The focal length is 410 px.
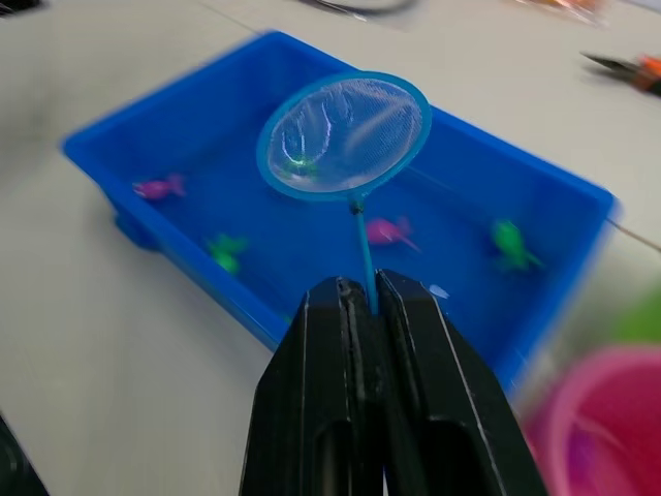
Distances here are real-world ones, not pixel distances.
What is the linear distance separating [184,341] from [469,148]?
0.229 meters

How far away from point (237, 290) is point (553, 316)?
0.158 m

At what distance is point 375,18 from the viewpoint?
52.1cm

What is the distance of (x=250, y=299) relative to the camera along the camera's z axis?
208 mm

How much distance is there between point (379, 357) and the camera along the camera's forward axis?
67 mm

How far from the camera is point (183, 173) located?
0.325 metres

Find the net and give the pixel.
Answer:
(343, 135)

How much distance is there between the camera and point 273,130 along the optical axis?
0.585 ft

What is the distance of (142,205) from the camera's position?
246 millimetres

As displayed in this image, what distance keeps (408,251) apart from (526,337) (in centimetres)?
10.5

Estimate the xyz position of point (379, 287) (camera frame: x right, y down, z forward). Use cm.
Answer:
(1.1, 0.9, 8.7)

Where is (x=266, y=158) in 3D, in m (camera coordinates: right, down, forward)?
(-0.027, -0.037, 0.175)

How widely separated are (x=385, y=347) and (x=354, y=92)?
13.9 centimetres

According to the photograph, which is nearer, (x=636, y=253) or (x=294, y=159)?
(x=294, y=159)

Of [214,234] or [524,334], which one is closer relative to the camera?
[524,334]

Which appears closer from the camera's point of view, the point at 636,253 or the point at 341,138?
the point at 341,138

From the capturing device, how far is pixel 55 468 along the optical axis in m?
0.218

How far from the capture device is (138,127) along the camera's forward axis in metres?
0.287
